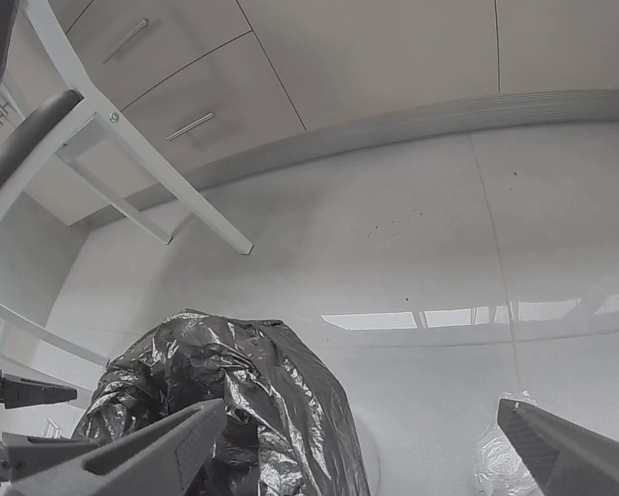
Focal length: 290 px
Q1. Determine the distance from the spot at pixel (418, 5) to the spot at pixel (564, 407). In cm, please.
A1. Somewhere around 58.4cm.

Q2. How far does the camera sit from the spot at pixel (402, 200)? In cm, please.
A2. 51.4cm.

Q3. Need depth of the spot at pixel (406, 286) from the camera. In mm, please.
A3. 415mm or so.

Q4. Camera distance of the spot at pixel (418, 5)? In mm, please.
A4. The camera is 334mm from the spot at pixel (418, 5).

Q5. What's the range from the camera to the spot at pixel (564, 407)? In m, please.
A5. Maybe 0.226m.

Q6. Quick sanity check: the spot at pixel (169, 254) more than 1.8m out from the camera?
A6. No

